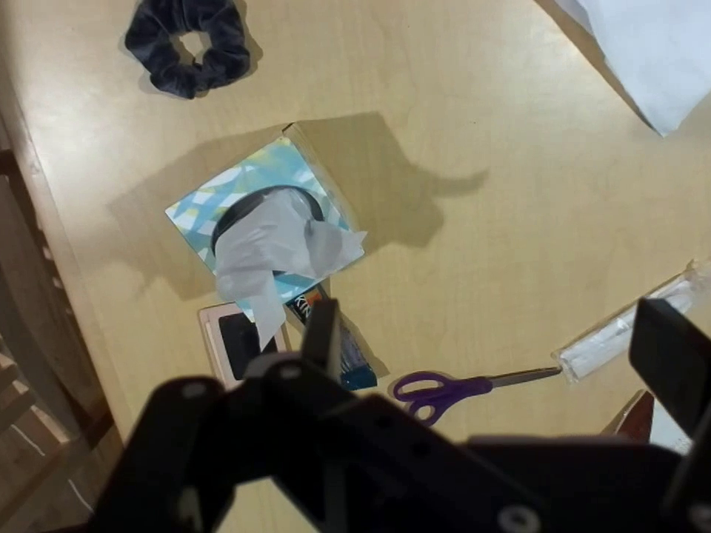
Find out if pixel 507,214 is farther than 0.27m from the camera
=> Yes
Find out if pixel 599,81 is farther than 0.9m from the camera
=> No
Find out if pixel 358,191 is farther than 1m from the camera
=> No
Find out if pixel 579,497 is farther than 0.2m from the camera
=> No
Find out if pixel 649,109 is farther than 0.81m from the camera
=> No
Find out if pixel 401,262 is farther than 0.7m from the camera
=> No
